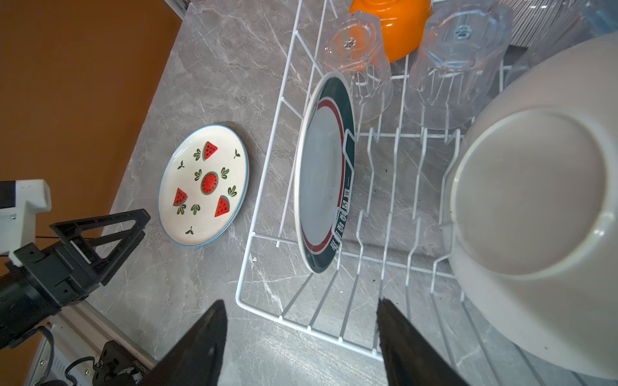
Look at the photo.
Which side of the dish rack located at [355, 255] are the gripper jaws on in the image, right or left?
Left
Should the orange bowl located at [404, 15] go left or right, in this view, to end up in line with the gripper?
Left
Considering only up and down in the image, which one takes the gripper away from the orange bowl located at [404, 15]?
Down
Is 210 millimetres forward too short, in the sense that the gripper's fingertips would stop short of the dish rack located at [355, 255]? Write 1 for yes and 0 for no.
0
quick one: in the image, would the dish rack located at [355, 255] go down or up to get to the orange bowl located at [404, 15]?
Up
